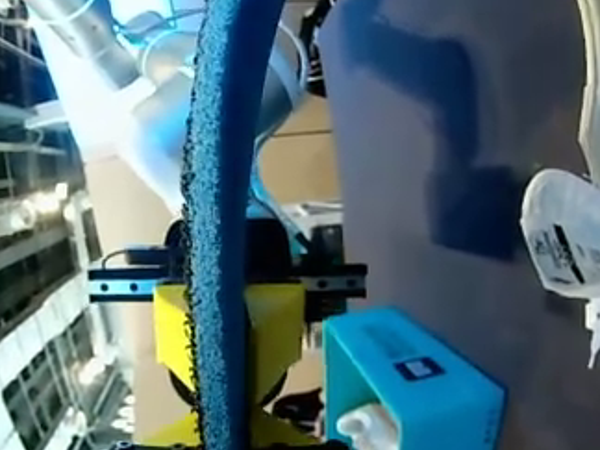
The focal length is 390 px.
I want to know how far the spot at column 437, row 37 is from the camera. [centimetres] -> 44.7cm
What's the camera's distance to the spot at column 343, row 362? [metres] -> 0.723m
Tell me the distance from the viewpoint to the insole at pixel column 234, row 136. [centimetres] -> 5.4cm
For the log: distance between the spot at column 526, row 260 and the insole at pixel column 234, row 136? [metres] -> 0.387m
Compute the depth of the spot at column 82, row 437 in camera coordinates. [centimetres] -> 520.3cm
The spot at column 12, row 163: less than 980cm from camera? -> yes
